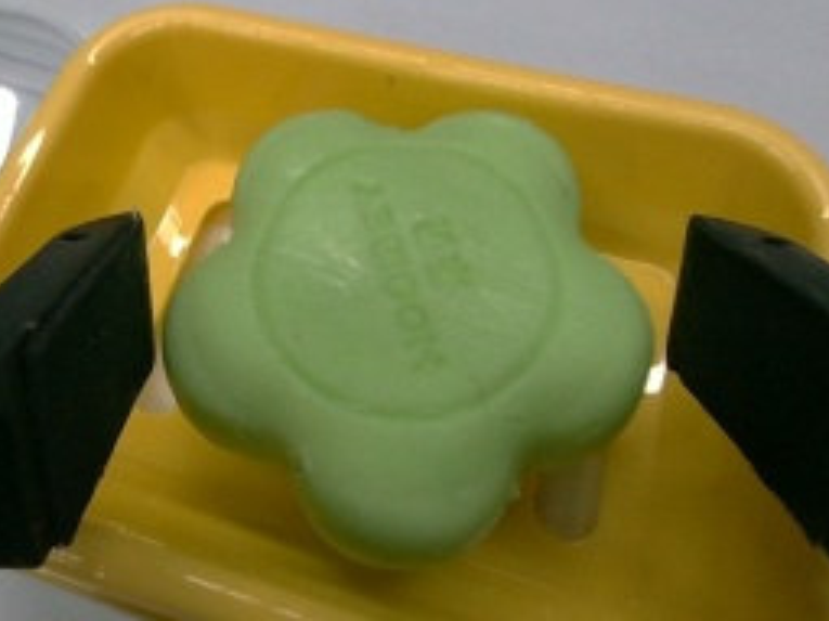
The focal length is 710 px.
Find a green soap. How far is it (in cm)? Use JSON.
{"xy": [411, 336], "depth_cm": 8.6}
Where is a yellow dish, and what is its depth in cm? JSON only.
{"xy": [196, 547], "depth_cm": 9.2}
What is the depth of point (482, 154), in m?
0.098
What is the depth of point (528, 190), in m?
0.095
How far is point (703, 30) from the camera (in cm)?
16.6
